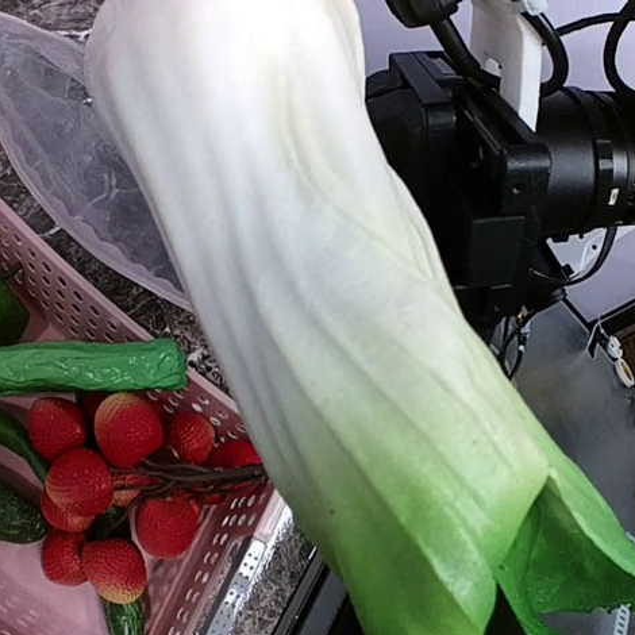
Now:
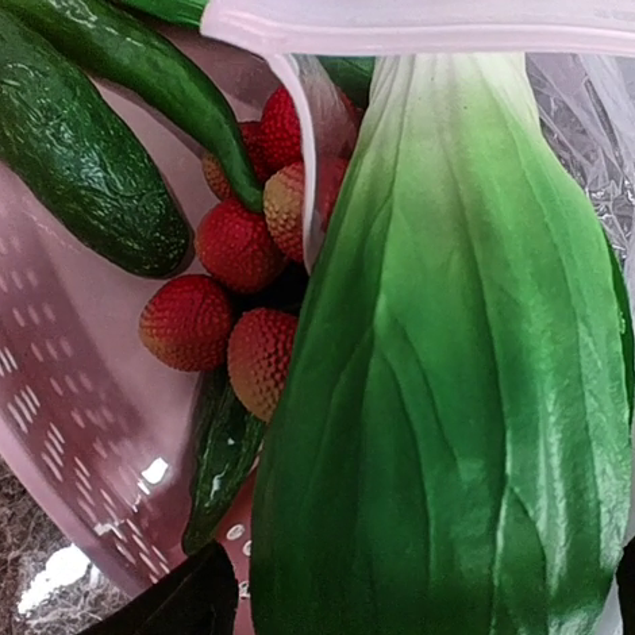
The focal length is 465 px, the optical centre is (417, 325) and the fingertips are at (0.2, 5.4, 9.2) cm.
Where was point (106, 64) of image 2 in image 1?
out of view
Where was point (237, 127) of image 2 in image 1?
[24, 435]
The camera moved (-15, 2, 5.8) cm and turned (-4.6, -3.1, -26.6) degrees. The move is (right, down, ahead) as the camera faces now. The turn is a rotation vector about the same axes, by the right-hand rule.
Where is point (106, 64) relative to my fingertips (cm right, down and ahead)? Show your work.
Same point in image 1: out of view, so can't triangulate
Estimated depth ≈ 13.0 cm
Right of the camera ≈ -12.0 cm
Down from the camera ≈ -10.0 cm
From the fingertips = (right, down, depth) − fingertips = (-12.0, -10.0, 13.0) − (0.2, 5.4, 9.2) = (-12.2, -15.4, 3.8) cm
Would the fingertips close on that exact spot? no
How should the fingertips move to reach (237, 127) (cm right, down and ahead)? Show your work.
Same point in image 1: (24, 435)
Lens distortion: too large to triangulate
Estimated depth ≈ 15.5 cm
Right of the camera ≈ -6.8 cm
Down from the camera ≈ -7.5 cm
From the fingertips = (right, down, depth) − fingertips = (-6.8, -7.5, 15.5) − (0.2, 5.4, 9.2) = (-7.0, -12.9, 6.3) cm
Would the fingertips close on that exact spot? no
